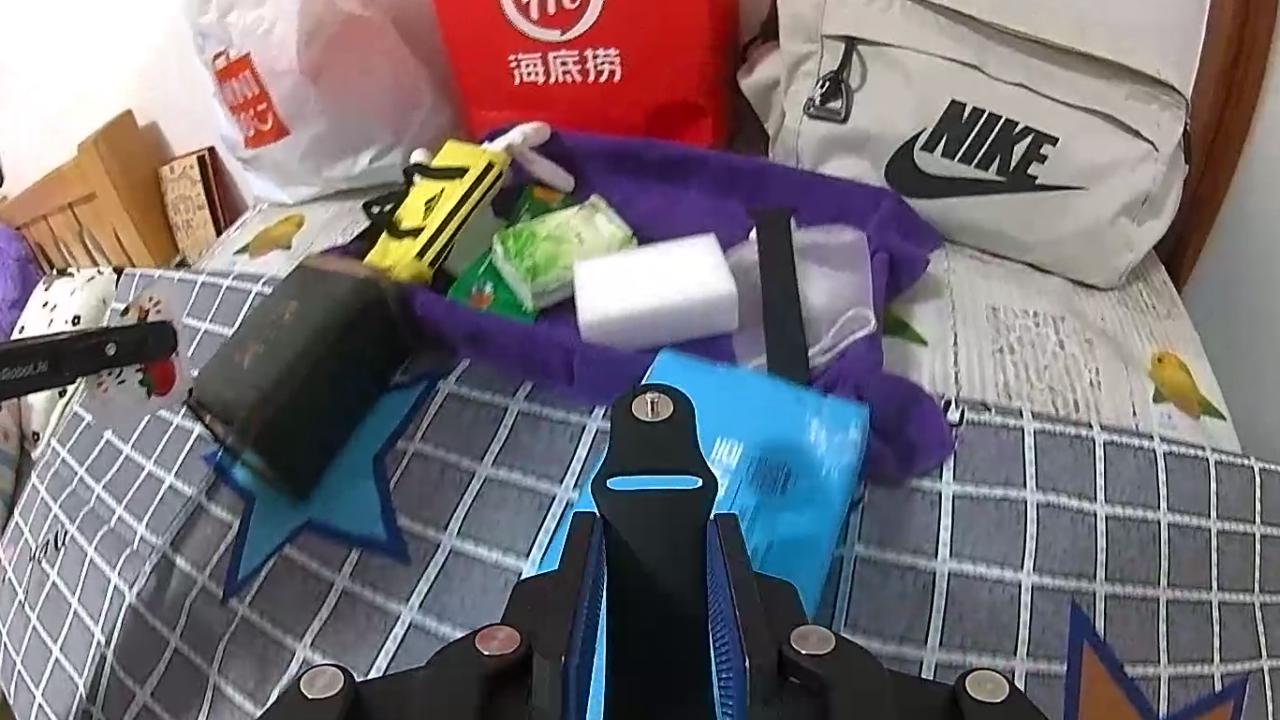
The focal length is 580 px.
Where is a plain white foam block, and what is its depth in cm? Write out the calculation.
Location: (657, 285)
Opposite edges: (575, 311), (735, 280)
Span in the image = sqrt((735 - 575)^2 + (311 - 280)^2) = 163 px
Actual span ≈ 8.1 cm
Distance from the camera = focal length * actual span / span in the image = 580 * 8.1 / 163 = 28.8 cm
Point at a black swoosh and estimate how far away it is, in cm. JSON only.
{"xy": [925, 176], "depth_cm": 33.2}
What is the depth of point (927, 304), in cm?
32.0
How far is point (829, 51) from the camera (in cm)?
33.8
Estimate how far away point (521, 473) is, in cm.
26.4
